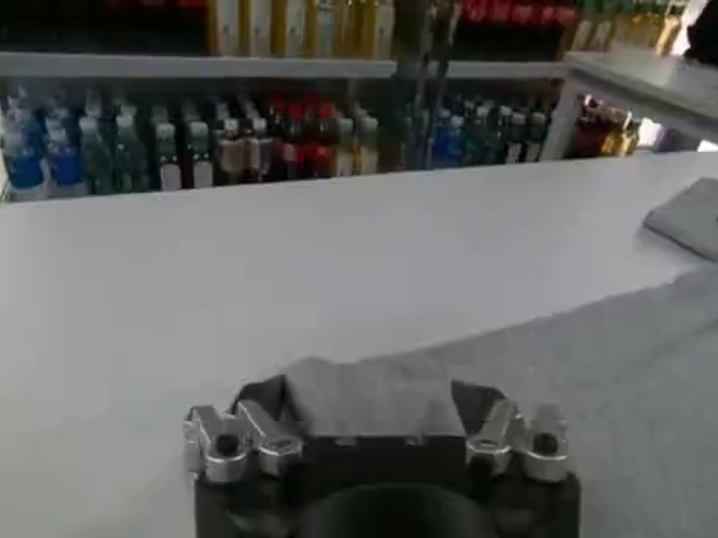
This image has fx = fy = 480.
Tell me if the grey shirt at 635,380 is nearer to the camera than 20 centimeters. no
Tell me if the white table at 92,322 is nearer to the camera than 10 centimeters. no
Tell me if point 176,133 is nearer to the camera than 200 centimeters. yes
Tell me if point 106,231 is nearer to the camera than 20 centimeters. no
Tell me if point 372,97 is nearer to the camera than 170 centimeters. yes
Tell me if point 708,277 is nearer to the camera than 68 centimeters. yes
